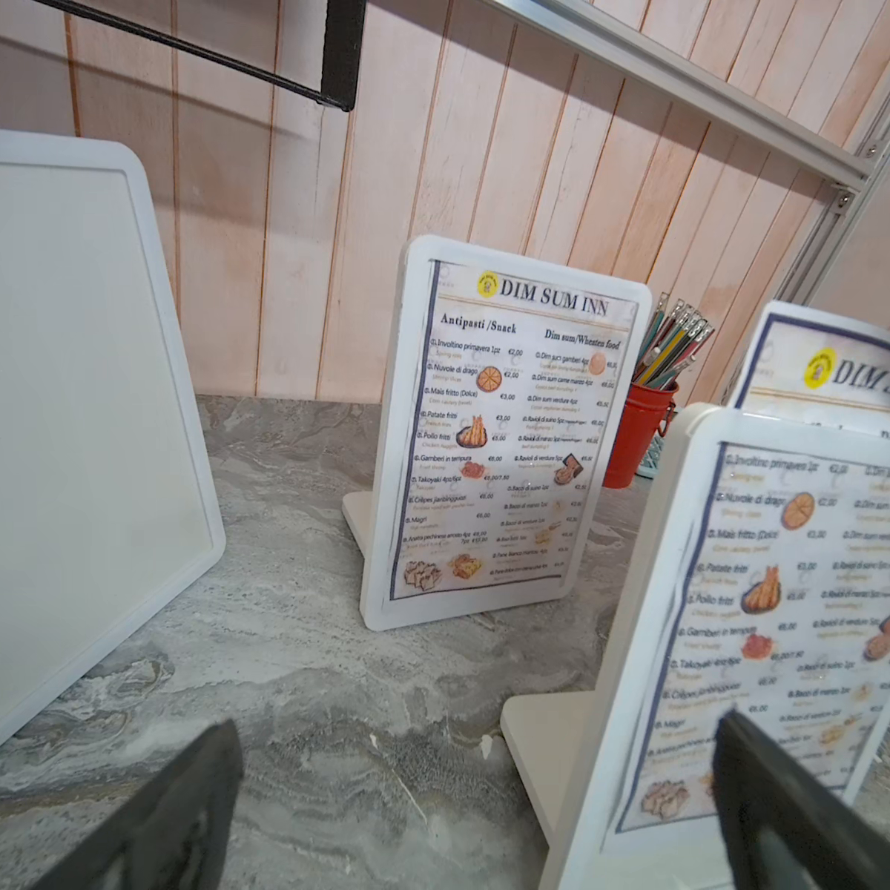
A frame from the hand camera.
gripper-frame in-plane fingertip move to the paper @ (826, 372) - Right 12 cm, then up 4 cm
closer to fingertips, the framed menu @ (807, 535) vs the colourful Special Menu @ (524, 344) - The framed menu
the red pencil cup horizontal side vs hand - Right
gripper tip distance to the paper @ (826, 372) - 16 cm
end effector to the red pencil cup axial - 39 cm
